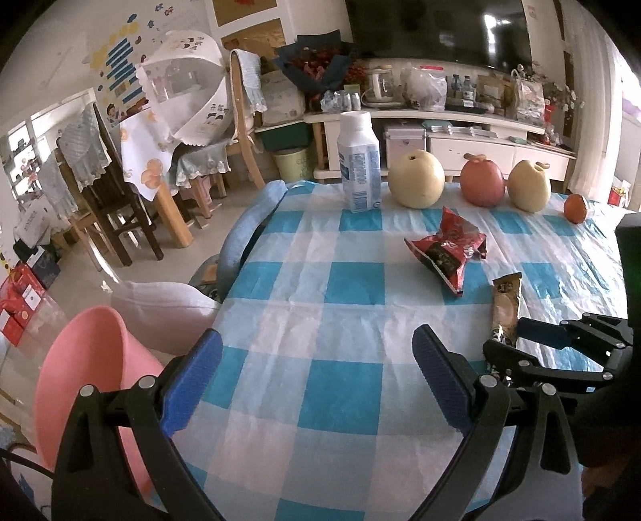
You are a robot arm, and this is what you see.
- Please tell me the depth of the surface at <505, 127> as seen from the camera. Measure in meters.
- Approximately 0.929 m.
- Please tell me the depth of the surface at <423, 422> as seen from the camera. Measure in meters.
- Approximately 0.127 m.
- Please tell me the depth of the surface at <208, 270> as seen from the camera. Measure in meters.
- Approximately 0.581 m.
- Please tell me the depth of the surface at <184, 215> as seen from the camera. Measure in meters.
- Approximately 1.412 m.
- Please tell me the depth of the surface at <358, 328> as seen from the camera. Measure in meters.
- Approximately 0.197 m.
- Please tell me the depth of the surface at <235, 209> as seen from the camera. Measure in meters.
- Approximately 1.437 m.
